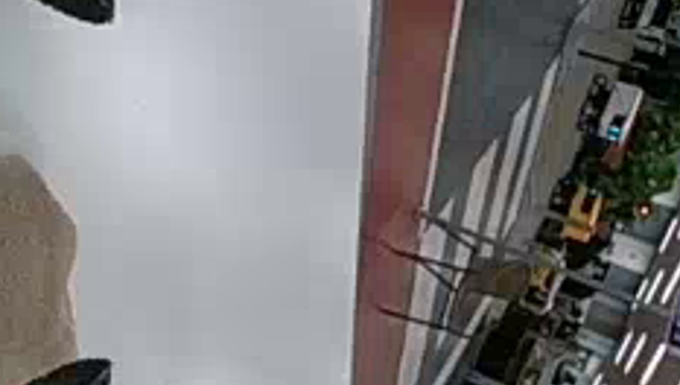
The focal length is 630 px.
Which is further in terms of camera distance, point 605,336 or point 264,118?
point 605,336

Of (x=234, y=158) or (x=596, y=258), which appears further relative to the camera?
(x=596, y=258)

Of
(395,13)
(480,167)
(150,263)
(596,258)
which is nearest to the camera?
(150,263)

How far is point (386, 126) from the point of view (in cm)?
298.8

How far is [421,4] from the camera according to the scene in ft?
9.368

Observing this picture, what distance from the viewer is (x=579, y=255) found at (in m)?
8.910

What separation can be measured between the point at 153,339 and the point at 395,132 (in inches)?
106.62

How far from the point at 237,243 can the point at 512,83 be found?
14.615 ft

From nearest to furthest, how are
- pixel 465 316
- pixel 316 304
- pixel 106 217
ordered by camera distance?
1. pixel 106 217
2. pixel 316 304
3. pixel 465 316

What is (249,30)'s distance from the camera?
1.405 ft

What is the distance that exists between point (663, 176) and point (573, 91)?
2.472 m

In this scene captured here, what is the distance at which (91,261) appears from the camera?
37.9 cm

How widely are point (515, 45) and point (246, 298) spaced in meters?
4.218

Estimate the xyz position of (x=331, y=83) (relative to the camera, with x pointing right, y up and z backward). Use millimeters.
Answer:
(-7, 96, -558)

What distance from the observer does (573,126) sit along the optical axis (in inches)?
319.76

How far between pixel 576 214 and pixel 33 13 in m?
8.503

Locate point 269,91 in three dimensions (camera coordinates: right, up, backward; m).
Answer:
(-0.052, 0.075, -0.476)

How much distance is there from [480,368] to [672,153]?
4.039 meters

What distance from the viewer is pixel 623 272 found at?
9.367 m

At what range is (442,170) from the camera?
3.952m

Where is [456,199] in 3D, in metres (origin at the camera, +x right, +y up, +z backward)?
(0.828, -0.051, -4.438)

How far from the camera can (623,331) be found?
9.109 meters

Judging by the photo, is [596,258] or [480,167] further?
[596,258]
